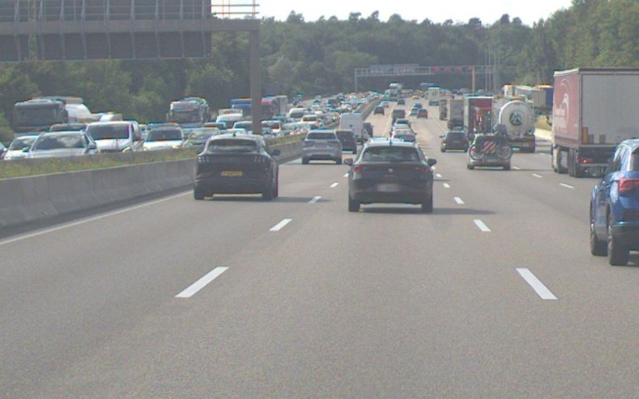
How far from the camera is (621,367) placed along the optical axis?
17.4m

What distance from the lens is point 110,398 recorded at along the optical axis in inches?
602

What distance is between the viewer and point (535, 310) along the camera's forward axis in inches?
911

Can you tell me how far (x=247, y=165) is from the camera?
60678mm

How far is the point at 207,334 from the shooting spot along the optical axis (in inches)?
803

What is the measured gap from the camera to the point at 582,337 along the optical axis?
2005 centimetres

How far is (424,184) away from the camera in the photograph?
51.3 metres
